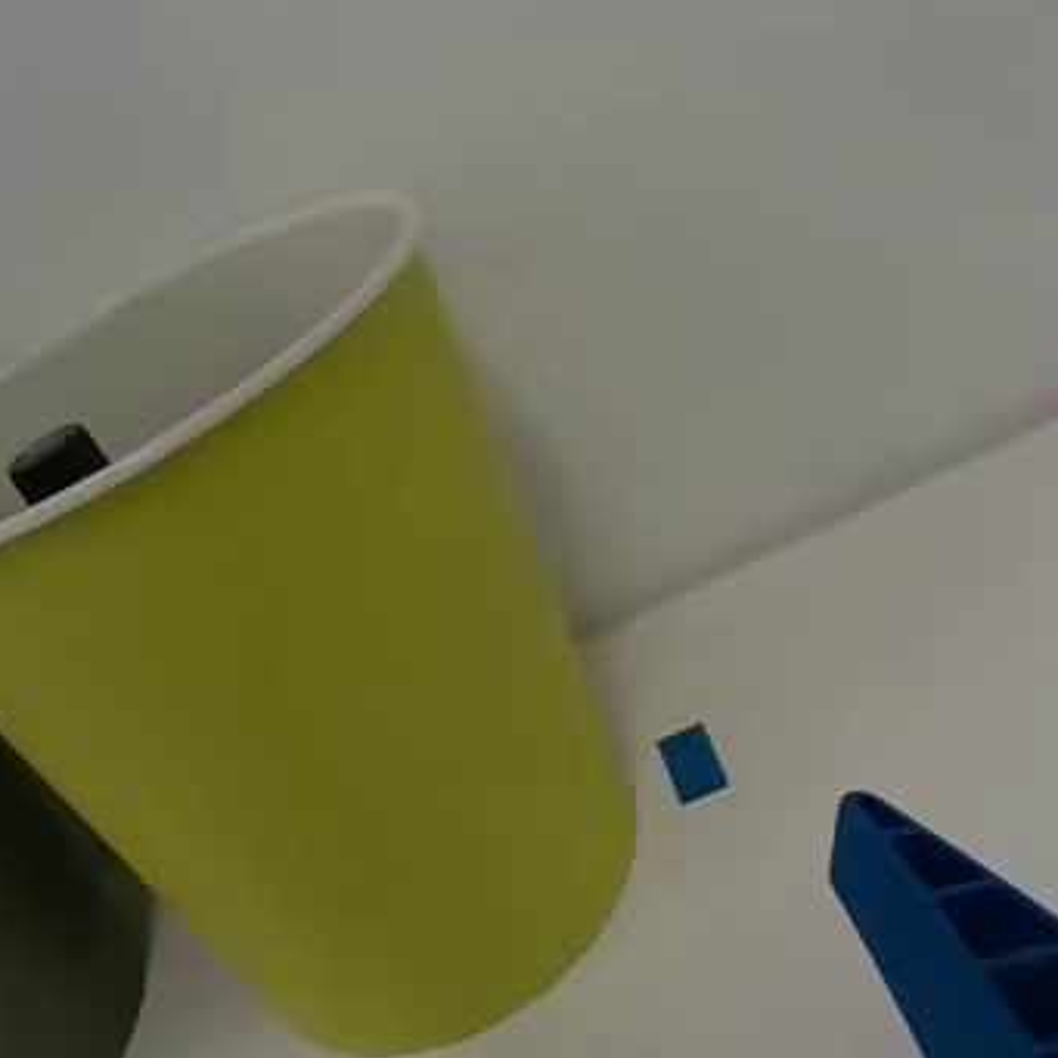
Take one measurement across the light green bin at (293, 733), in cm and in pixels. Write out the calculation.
True size ≈ 28.4 cm
Edges: (77, 333), (510, 1014)
Size in the image = √((510 - 77)² + (1014 - 333)²) = 807 px
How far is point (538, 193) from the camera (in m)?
0.463
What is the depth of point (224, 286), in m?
0.457
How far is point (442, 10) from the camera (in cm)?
43.2
